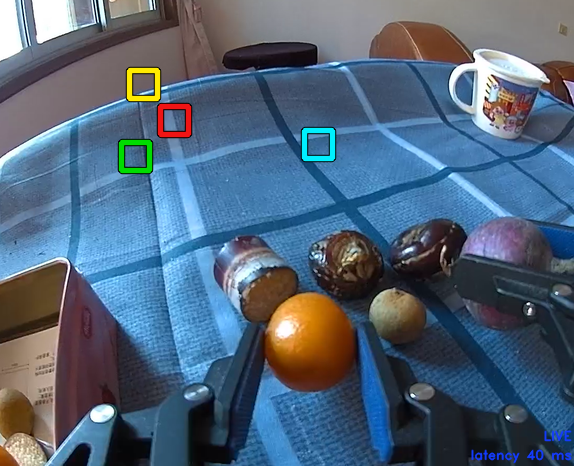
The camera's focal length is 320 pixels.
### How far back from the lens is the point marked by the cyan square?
0.290 meters.

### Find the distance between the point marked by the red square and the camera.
0.285 meters.

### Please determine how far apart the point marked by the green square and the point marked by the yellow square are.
1.688 meters.

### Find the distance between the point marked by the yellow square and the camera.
1.579 meters.

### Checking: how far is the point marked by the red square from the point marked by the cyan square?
0.142 meters.

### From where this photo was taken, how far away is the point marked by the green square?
0.265 meters.

